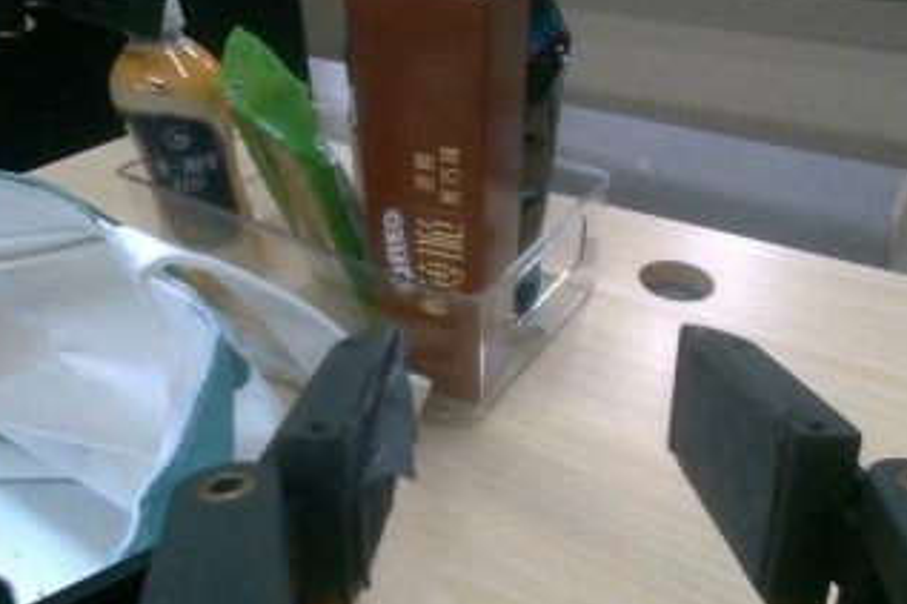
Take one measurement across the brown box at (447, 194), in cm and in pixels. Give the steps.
Actual size: about 6.5 cm
Edges: (364, 194), (519, 194)
Size in the image = 519 - 364 = 155 px
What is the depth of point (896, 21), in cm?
120.0
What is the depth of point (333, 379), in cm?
8.2
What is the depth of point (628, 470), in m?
0.286
